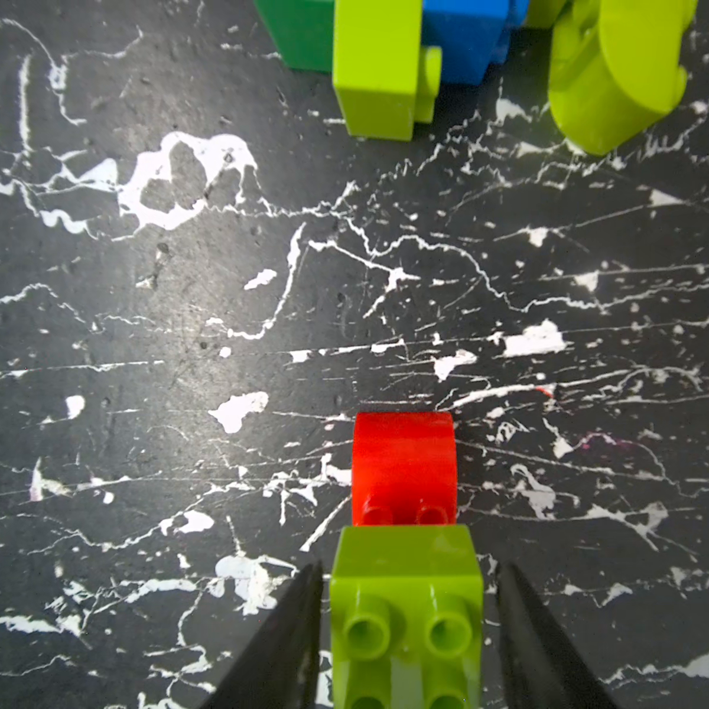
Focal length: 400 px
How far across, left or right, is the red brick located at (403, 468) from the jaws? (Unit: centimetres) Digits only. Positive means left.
+0.3
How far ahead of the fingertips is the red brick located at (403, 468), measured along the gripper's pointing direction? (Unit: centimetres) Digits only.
2.5
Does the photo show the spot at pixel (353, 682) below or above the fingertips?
Below
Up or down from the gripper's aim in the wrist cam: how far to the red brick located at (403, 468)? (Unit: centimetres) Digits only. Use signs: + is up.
+1.3
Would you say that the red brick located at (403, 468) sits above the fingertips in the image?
Yes
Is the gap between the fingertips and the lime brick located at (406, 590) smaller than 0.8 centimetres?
No
